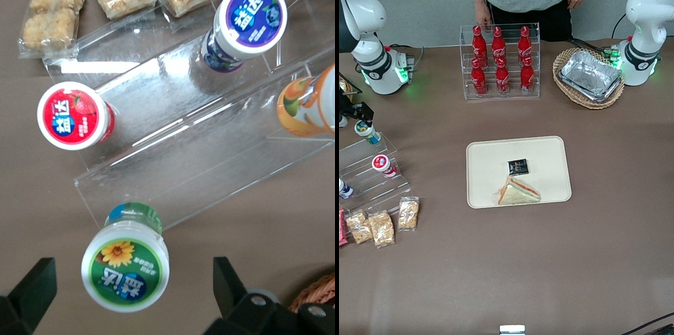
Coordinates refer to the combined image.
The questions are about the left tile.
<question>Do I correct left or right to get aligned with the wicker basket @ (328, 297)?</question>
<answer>My answer: right.</answer>
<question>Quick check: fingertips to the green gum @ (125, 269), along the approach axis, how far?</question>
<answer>Something like 0.7 centimeters.</answer>
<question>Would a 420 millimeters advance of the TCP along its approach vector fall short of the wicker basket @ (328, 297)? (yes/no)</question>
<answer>no</answer>
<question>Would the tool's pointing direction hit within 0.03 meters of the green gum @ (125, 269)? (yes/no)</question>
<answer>yes</answer>
